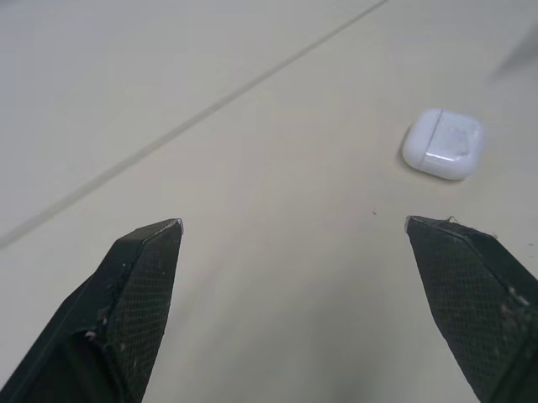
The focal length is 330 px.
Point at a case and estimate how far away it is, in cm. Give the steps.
Position in the image: (442, 143)
Endpoints: (408, 133), (480, 154)
Apparent size = sqrt((480 - 408)^2 + (154 - 133)^2) = 75 px
Actual size: about 4.5 cm
Depth = focal length * actual size / apparent size = 330 * 4.5 / 75 = 19.8 cm
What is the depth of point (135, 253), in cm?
7.0
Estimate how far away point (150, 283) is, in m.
0.07
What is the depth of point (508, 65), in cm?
27.7
